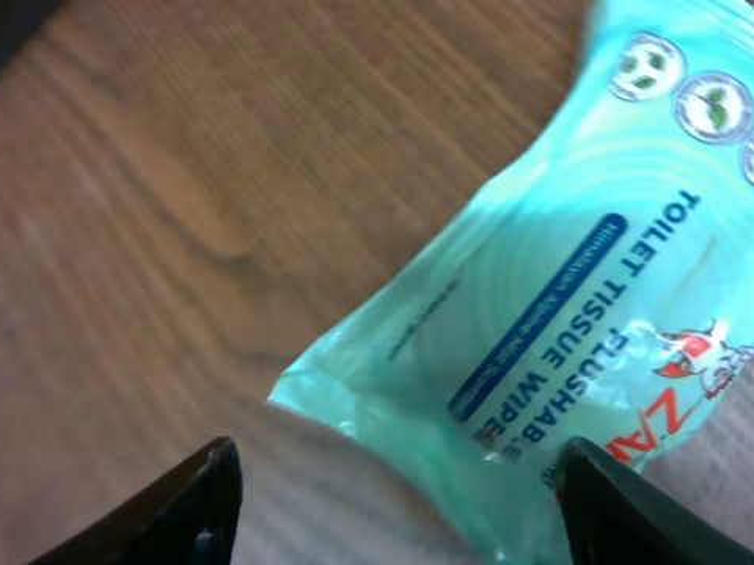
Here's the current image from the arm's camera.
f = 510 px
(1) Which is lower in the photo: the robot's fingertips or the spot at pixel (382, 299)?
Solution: the robot's fingertips
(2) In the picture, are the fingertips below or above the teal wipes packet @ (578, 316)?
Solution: below
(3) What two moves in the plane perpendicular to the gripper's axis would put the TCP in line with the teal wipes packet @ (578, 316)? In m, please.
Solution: right 0.032 meters and up 0.027 meters
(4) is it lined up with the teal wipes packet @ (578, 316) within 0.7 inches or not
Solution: no
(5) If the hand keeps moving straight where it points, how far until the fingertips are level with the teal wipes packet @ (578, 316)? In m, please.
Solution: approximately 0.010 meters
